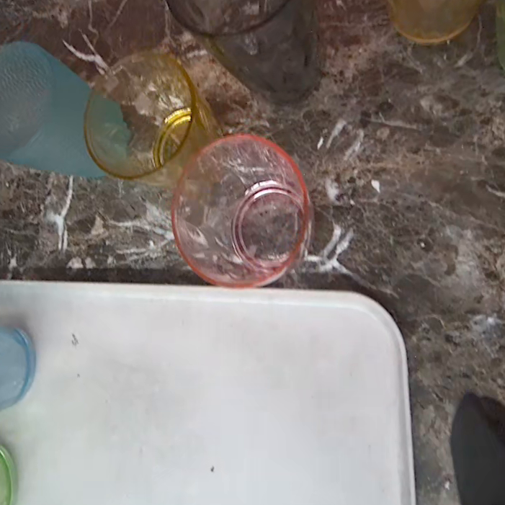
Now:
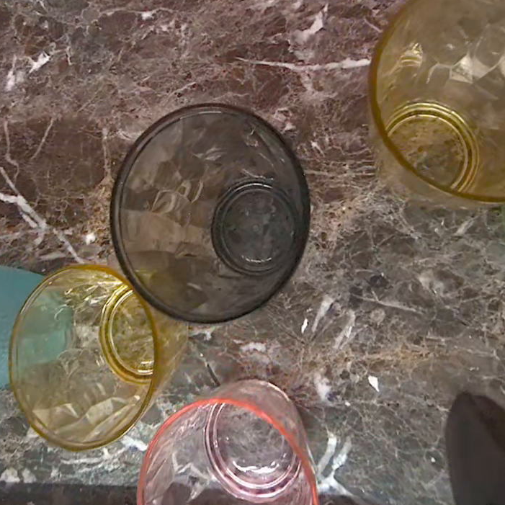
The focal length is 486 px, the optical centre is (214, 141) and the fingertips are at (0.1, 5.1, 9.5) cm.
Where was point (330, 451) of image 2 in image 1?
[335, 239]
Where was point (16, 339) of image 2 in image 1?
[90, 108]
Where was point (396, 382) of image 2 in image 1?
[395, 184]
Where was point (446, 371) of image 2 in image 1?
[439, 174]
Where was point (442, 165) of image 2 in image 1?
[448, 11]
